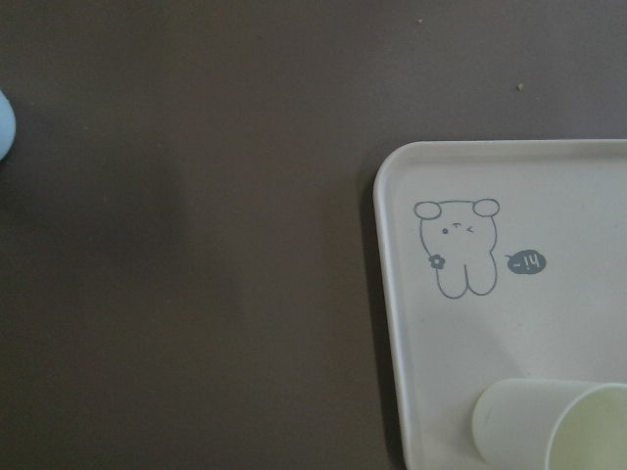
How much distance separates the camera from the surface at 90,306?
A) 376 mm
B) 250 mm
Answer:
B
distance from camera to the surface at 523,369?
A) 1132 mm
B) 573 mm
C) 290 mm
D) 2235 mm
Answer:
C
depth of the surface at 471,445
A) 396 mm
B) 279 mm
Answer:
B
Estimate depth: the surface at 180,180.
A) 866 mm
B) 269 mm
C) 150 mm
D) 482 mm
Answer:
B
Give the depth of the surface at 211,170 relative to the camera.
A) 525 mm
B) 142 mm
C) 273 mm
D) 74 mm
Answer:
C
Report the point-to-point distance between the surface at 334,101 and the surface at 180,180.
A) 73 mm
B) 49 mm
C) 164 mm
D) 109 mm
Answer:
D
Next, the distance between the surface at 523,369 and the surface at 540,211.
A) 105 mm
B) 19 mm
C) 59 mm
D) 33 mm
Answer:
A
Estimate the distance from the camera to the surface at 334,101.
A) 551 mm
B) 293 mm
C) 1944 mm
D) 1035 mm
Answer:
B
